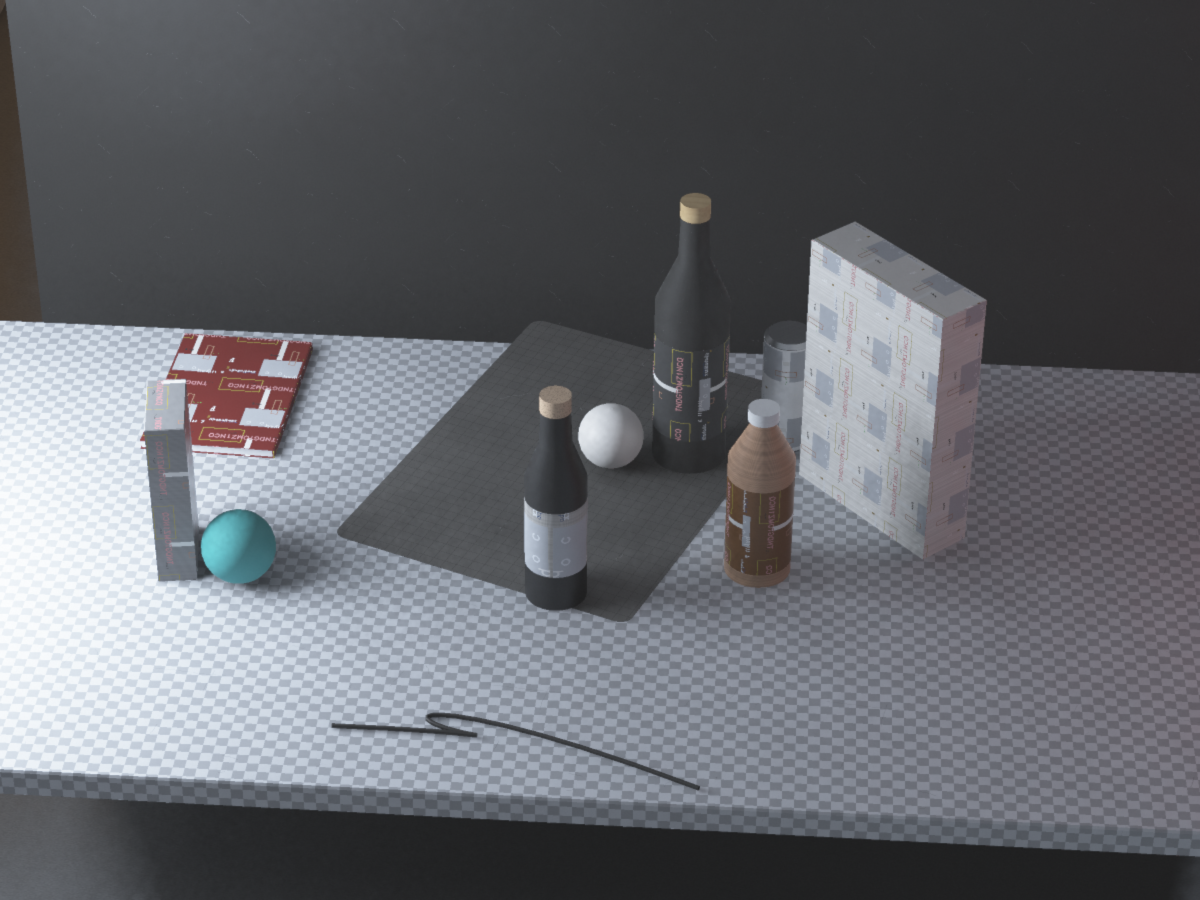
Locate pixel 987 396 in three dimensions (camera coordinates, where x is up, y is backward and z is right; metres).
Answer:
(0.057, -3.285, 0.412)

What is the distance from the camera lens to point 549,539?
292.8 centimetres

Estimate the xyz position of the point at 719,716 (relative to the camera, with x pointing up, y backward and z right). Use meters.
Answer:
(-0.246, -2.849, 0.110)

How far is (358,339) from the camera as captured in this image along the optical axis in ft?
11.049

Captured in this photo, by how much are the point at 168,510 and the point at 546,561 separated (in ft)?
1.203

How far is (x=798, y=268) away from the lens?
3.612 meters

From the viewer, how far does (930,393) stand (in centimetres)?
294.1

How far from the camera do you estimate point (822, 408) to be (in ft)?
10.136

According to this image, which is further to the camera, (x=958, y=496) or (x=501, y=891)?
(x=501, y=891)

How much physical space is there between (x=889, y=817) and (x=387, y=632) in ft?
1.730

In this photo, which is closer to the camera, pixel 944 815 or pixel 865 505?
pixel 944 815

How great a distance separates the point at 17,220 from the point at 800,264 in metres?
1.743

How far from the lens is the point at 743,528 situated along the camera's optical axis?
2973 mm

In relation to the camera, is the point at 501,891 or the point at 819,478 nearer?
the point at 819,478

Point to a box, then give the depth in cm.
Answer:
(171,479), 294.2 cm

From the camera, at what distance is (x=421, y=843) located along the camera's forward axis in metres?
3.715

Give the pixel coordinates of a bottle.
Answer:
(760, 501)

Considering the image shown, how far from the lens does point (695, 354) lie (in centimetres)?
308.0

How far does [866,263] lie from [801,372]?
203 mm
